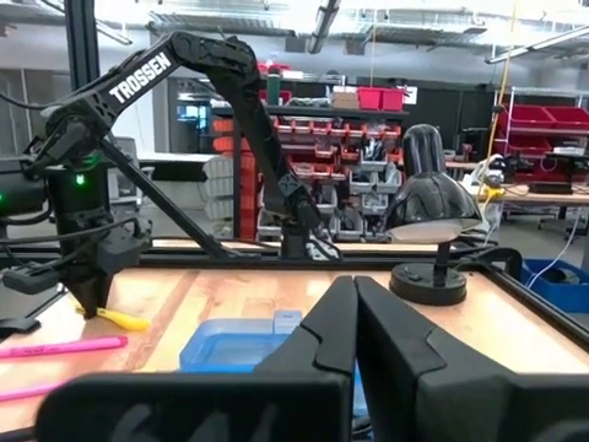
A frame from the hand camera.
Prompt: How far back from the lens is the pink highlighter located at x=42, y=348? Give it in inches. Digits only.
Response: 18.4

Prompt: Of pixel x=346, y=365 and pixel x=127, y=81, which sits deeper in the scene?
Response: pixel x=127, y=81

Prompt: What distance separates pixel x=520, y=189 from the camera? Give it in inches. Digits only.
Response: 97.0

